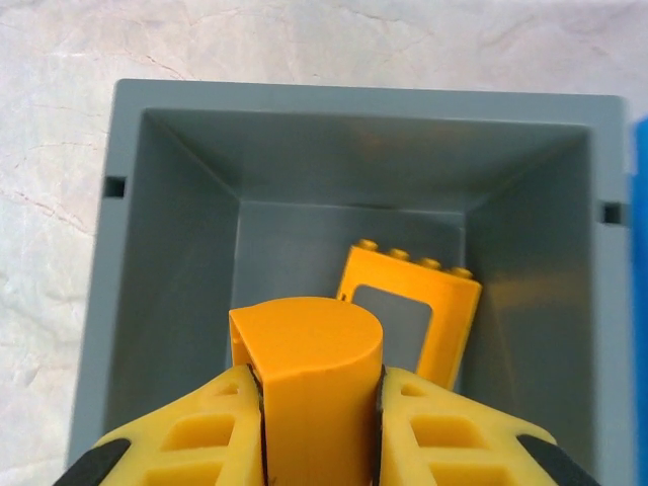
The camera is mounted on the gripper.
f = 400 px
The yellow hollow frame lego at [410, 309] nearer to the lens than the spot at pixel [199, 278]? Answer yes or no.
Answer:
no
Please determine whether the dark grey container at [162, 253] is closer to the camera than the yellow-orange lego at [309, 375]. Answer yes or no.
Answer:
no
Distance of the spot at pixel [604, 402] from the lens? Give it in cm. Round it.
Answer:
10 centimetres
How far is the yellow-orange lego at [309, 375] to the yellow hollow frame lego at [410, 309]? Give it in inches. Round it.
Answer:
6 inches
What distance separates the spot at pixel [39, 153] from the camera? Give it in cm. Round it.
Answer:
25 centimetres
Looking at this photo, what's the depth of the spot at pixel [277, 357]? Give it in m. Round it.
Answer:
0.07 metres
